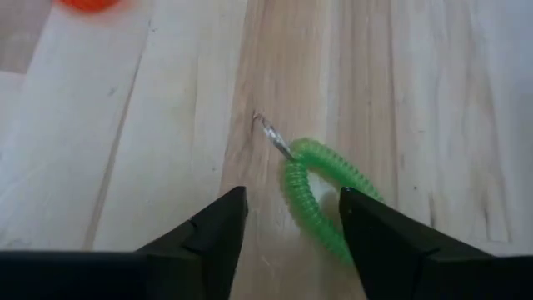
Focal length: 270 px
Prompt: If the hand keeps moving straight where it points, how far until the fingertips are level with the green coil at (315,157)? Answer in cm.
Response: around 0.7 centimeters

